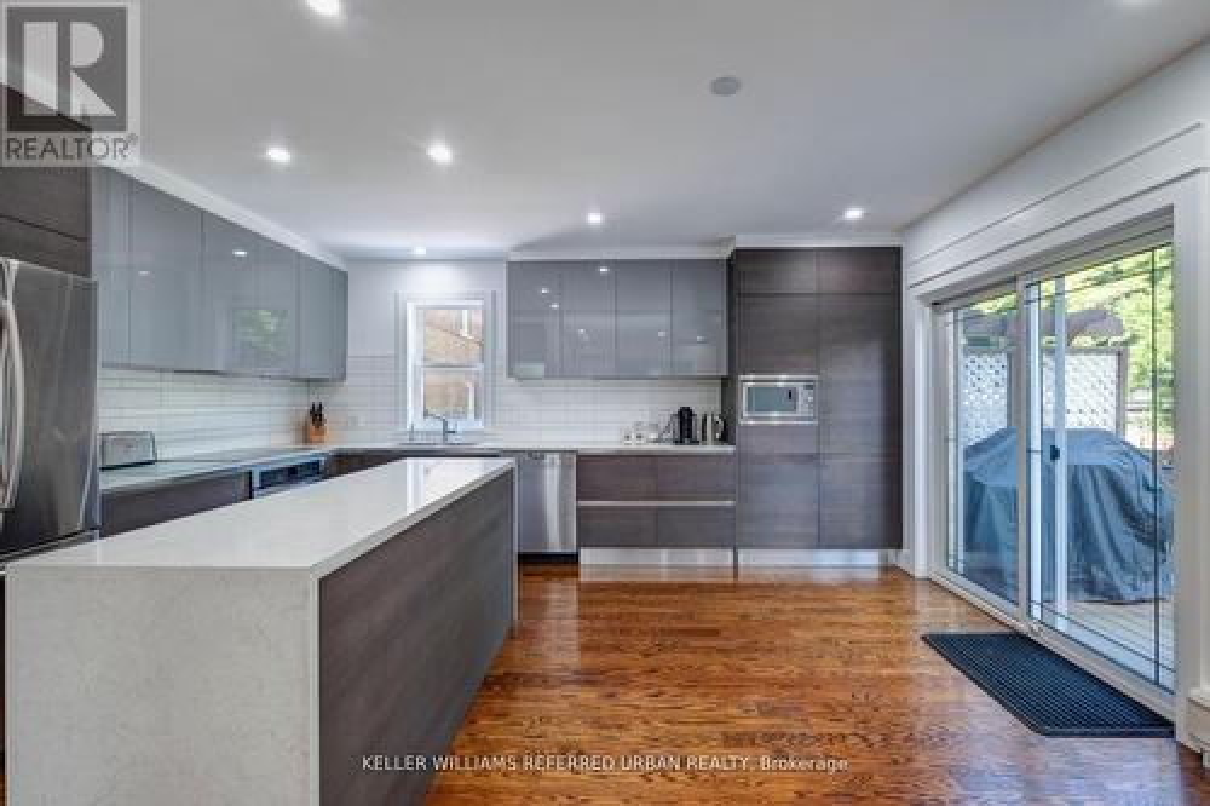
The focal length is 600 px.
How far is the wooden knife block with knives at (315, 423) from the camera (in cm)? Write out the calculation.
Opposite edges: (314, 401), (315, 444)
Actual span ~ 36.2 cm
Span in the image = sqrt((315 - 314)**2 + (444 - 401)**2) = 43 px
Distance from the camera = focal length * actual span / span in the image = 600 * 36.2 / 43 = 505.1 cm
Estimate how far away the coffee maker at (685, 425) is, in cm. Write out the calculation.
Opposite edges: (684, 405), (685, 445)
Actual span ~ 31.8 cm
Span in the image = sqrt((685 - 684)**2 + (445 - 405)**2) = 40 px
Distance from the camera = focal length * actual span / span in the image = 600 * 31.8 / 40 = 477.0 cm
